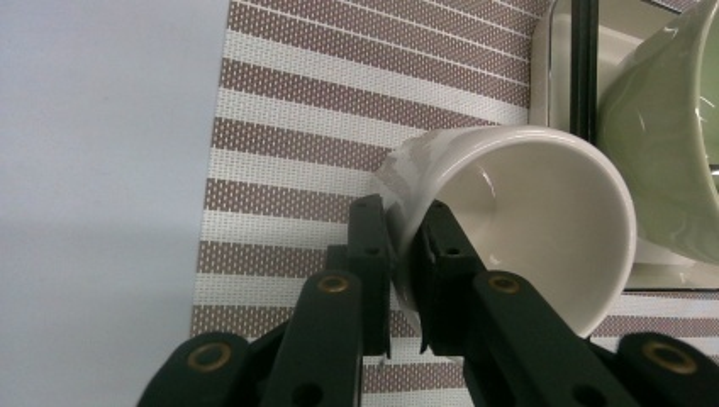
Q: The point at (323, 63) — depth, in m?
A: About 0.150 m
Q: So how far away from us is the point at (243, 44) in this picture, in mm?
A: About 139 mm
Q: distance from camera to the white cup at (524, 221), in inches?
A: About 6.3 in
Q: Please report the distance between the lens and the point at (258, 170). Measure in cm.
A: About 14.0 cm
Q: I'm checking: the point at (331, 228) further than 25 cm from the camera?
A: No
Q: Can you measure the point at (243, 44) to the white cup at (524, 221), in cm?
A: About 13.7 cm
